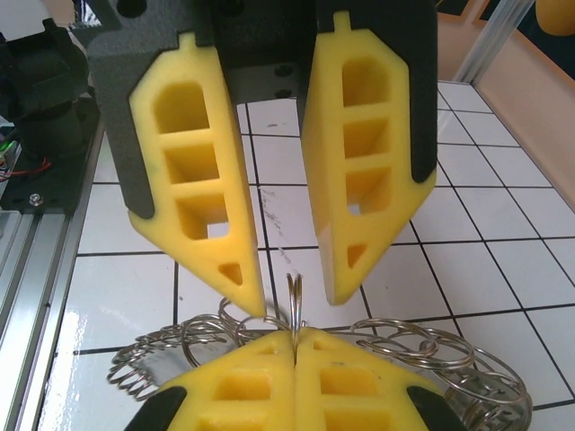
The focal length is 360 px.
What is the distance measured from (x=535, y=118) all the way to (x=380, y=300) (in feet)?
1.75

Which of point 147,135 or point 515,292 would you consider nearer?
point 147,135

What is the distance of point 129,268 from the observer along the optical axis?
14.17 inches

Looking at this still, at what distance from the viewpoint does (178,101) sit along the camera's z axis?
0.257ft

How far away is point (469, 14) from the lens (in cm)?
70.5

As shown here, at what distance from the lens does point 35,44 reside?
316 mm

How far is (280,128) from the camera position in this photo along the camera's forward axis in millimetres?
545

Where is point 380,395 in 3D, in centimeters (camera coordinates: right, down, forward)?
(1.6, 3.1, 6.1)

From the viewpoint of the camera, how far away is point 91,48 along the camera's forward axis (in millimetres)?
71

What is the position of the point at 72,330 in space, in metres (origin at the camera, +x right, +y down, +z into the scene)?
(-0.192, 0.100, 0.313)

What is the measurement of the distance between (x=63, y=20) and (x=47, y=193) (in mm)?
390

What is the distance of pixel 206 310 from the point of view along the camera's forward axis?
34.9 cm

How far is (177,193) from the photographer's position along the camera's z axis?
3.05 inches

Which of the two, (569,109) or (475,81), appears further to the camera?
(475,81)

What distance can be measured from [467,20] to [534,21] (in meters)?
0.12

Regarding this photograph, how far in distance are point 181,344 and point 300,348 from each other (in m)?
0.27

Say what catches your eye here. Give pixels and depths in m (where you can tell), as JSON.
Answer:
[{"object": "tighter coil", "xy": [135, 370], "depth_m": 0.301}, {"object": "keyring", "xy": [489, 376]}]
